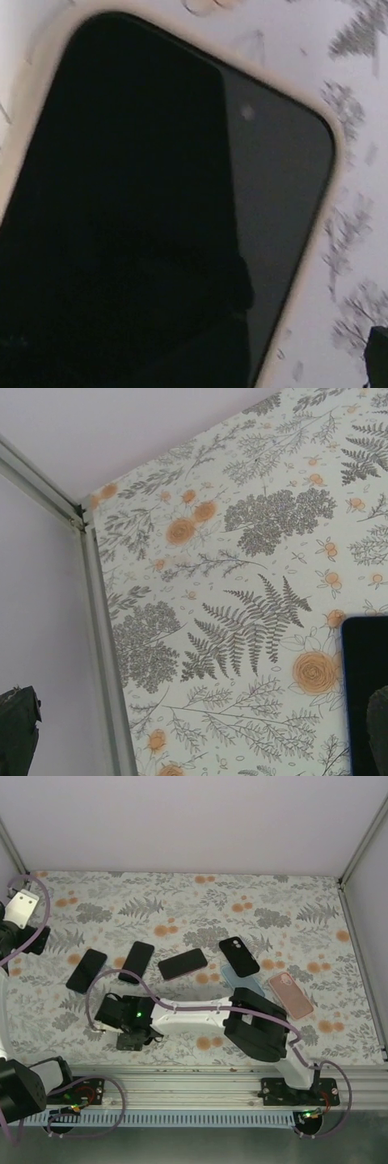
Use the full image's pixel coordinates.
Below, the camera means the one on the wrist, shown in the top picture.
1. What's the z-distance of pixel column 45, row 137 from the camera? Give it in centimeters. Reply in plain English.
Pixel column 45, row 137 has a depth from the camera of 9.4 centimeters.
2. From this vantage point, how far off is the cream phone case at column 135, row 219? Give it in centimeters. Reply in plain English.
The cream phone case at column 135, row 219 has a depth from the camera of 10.4 centimeters.
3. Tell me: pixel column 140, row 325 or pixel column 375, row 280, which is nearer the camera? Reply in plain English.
Comparing pixel column 140, row 325 and pixel column 375, row 280, the smaller distance from the camera belongs to pixel column 140, row 325.
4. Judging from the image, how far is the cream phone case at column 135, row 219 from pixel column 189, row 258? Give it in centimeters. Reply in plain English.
Pixel column 189, row 258 lies at a distance from the cream phone case at column 135, row 219 of about 1.7 centimeters.
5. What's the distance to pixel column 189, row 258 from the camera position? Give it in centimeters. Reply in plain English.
From the viewpoint of this photo, pixel column 189, row 258 is 11.2 centimeters away.
